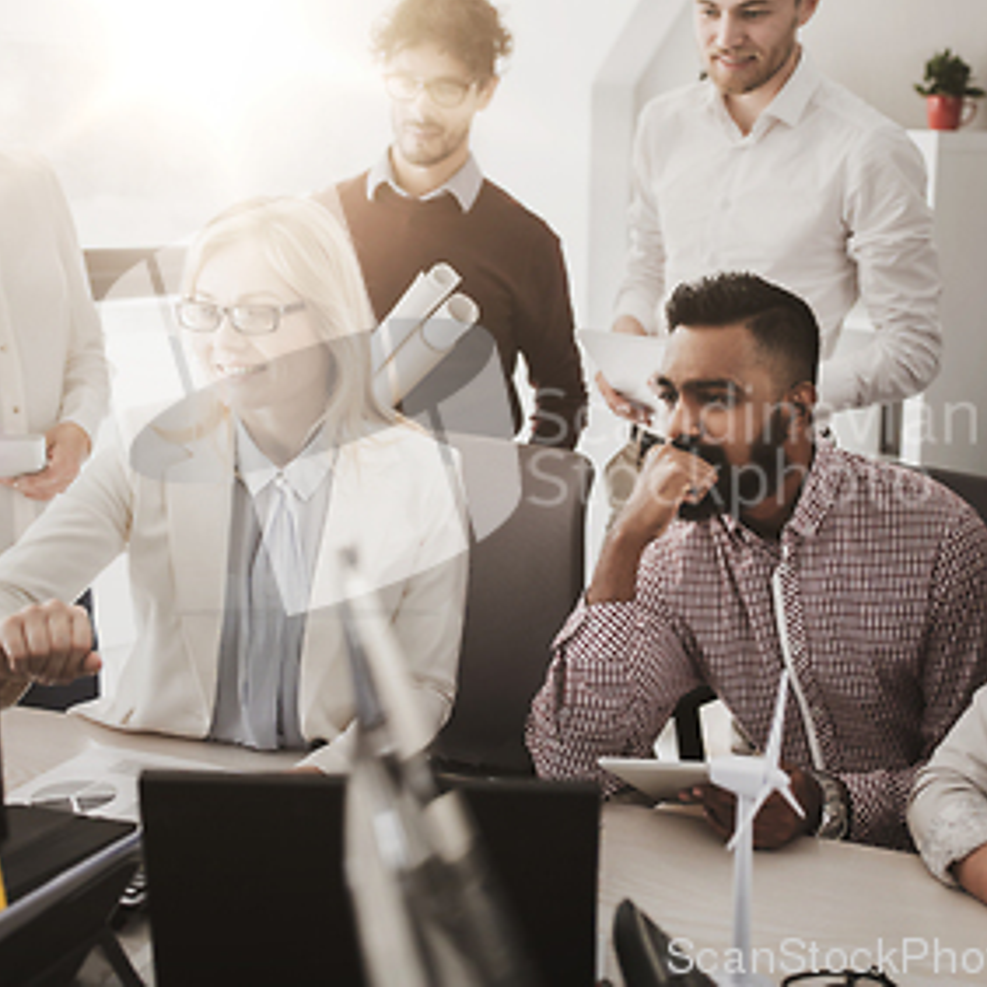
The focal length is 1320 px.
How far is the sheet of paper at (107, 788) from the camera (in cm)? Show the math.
Edge pixels: (8, 801), (207, 765)
Physical size ≈ 21.3 cm
Apparent size = √((207 - 8)² + (801 - 765)²) = 202 px
Depth = focal length · physical size / apparent size = 1320 · 21.3 / 202 = 139.2 cm
